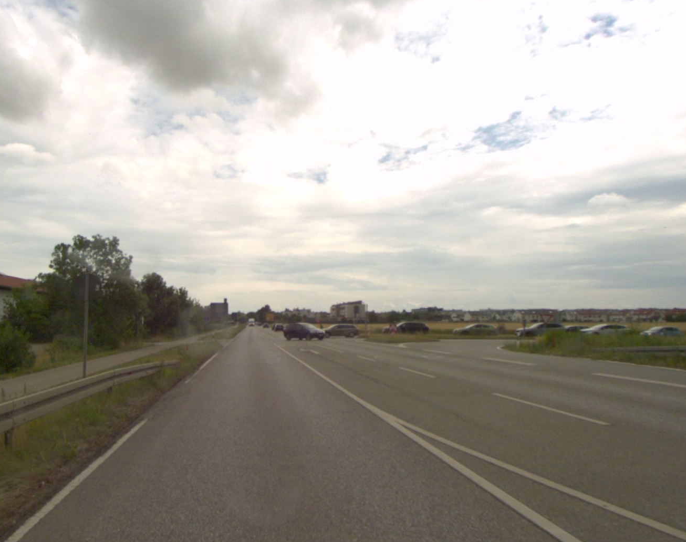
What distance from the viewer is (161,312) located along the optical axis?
55070 mm

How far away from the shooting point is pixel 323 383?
12949 millimetres

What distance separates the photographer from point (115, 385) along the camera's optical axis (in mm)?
8507

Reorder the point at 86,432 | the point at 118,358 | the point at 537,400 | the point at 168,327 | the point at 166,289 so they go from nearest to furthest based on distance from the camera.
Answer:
the point at 86,432 < the point at 537,400 < the point at 118,358 < the point at 166,289 < the point at 168,327

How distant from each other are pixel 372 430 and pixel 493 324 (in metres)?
48.7

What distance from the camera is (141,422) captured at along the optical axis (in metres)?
7.60

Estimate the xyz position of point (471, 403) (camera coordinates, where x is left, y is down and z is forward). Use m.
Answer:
(-2.42, 2.63, 9.88)

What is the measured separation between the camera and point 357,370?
53.4 feet

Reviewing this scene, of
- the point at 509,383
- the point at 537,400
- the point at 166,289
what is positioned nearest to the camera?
the point at 537,400

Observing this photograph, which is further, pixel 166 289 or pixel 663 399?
pixel 166 289

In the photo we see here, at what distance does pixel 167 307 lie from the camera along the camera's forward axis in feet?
181

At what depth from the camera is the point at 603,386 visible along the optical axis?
12.0 metres

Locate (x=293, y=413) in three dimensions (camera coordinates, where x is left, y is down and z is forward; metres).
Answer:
(0.96, 2.63, 8.61)

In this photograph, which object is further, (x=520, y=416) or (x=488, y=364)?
(x=488, y=364)

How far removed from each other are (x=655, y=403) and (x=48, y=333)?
48363mm

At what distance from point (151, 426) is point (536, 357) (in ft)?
57.6

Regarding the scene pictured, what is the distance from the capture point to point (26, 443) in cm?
518

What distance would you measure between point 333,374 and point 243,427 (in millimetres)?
8033

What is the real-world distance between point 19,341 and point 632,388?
19.2m

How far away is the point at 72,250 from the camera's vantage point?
109ft

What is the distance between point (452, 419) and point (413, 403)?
1622 millimetres

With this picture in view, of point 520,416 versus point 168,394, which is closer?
point 520,416

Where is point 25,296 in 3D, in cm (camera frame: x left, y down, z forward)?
(3298, 232, 4428)
